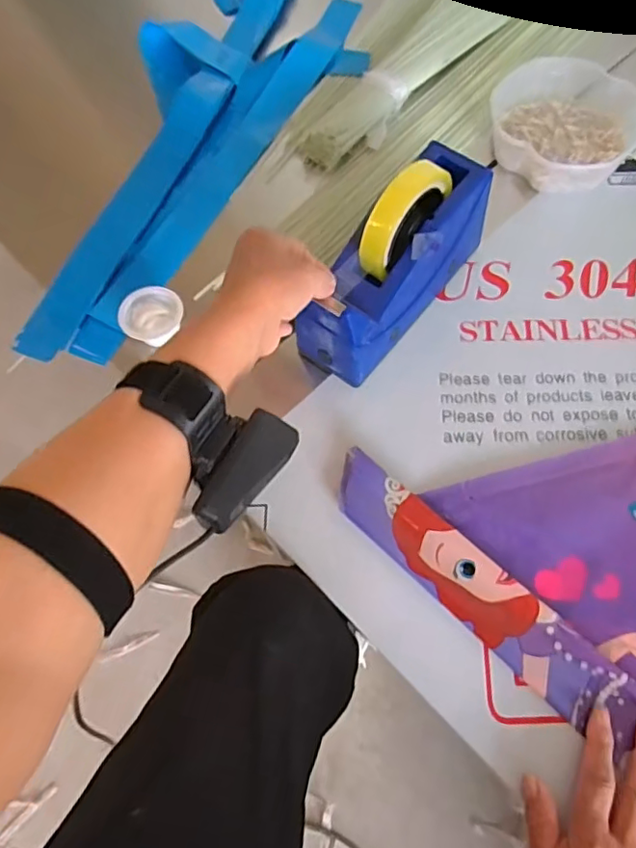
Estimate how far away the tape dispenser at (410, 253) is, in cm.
48.9
